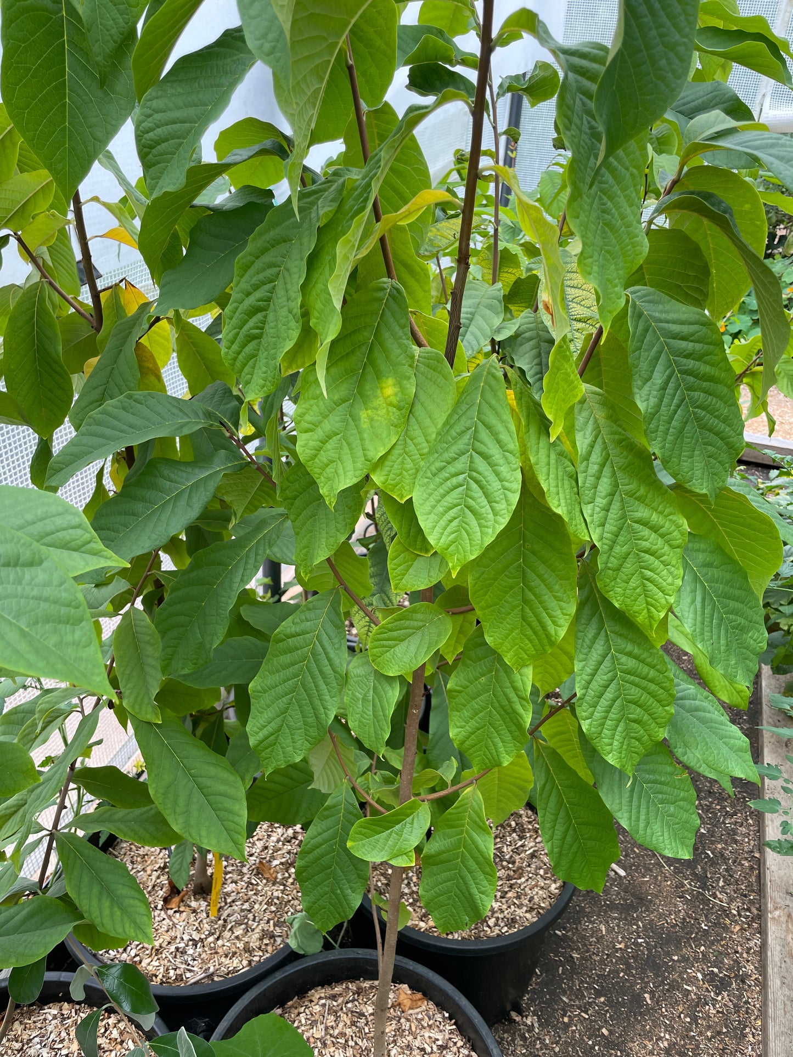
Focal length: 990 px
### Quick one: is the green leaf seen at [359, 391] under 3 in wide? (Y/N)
N

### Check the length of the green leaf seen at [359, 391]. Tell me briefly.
Roughly 7.5 in.

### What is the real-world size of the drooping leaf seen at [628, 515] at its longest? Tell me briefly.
Best guess, 8.3 in.

